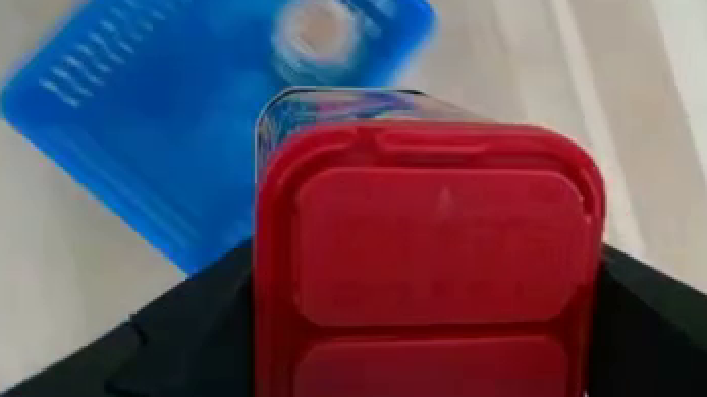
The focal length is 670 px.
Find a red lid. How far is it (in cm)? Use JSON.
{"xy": [430, 220], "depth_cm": 8.5}
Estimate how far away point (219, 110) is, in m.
0.325
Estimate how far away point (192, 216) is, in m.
0.315
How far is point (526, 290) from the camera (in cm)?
8.8
